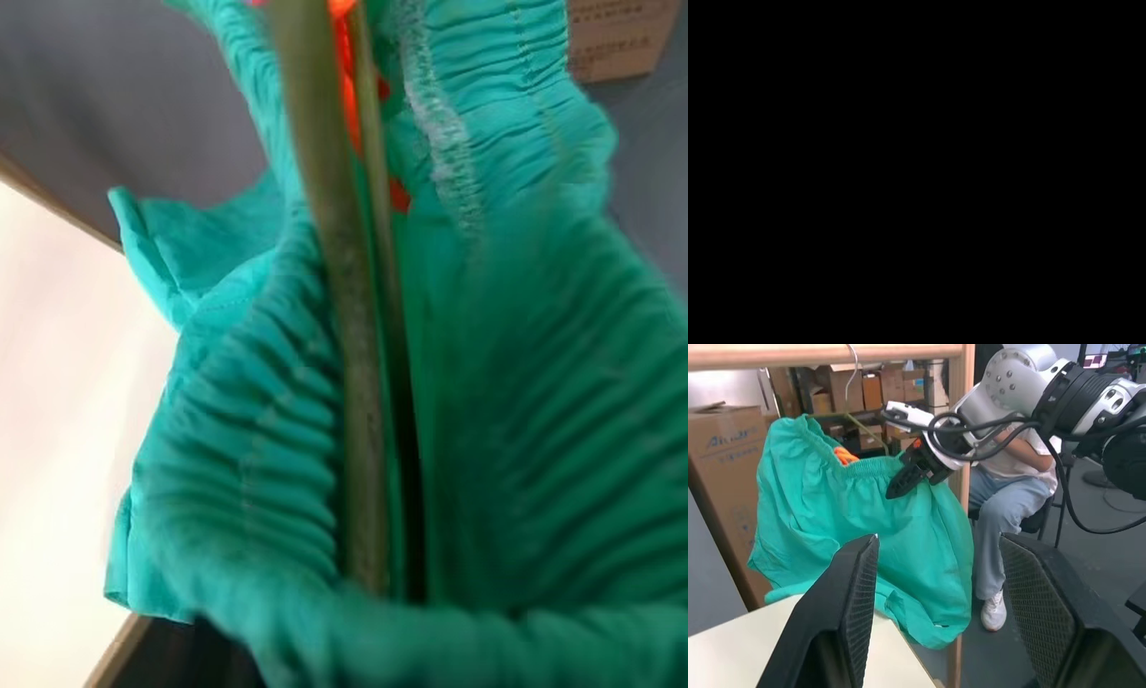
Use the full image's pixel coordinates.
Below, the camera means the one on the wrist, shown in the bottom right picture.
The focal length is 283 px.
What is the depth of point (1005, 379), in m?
0.283
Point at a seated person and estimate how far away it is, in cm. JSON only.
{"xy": [1009, 480], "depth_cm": 119.6}
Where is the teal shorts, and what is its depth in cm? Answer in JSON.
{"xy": [867, 523], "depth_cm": 41.0}
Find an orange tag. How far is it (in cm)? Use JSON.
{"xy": [846, 455], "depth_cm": 41.6}
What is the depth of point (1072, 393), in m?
0.257
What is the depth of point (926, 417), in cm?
32.7
